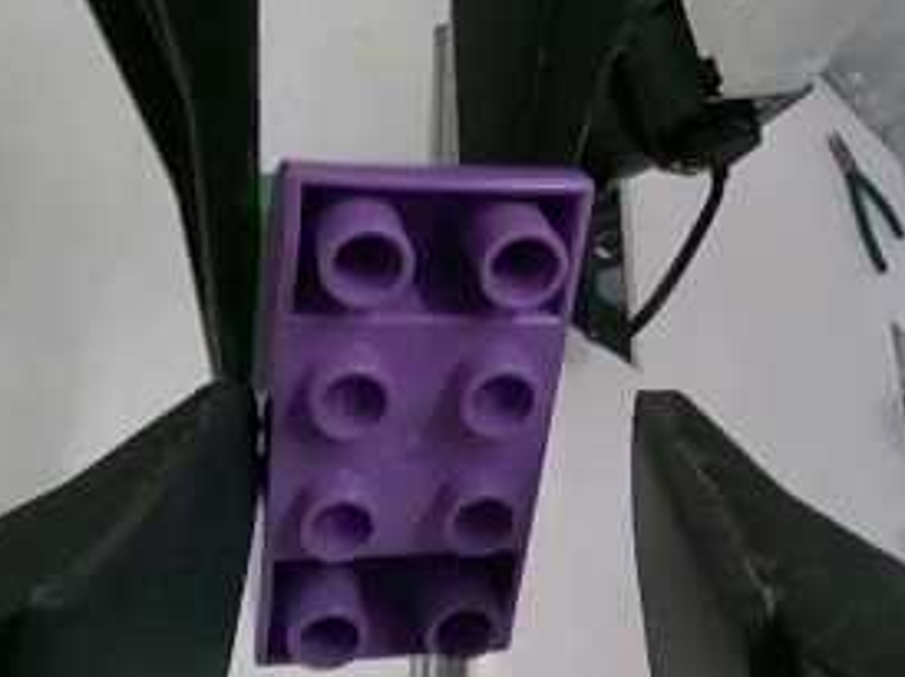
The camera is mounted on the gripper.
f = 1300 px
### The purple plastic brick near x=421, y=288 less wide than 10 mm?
no

